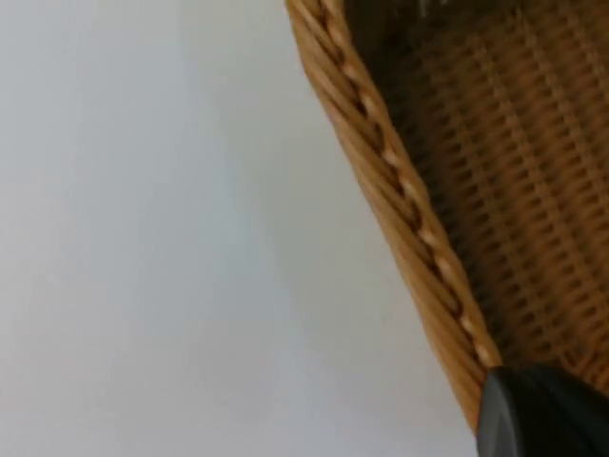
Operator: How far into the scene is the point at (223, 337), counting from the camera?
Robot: The camera is 20.7 cm from the point at (223, 337).
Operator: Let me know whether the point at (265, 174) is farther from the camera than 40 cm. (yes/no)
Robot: no
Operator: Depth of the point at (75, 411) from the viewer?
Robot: Looks like 19.6 cm.
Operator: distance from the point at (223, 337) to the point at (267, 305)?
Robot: They're about 2.0 cm apart.
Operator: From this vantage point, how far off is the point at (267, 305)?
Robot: Estimated at 21.2 cm.
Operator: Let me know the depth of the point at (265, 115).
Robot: Roughly 22.4 cm.
